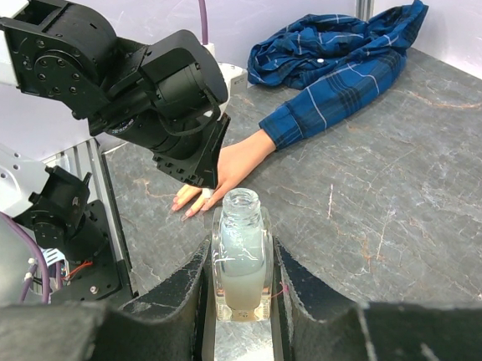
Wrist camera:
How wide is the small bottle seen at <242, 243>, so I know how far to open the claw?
0.020 m
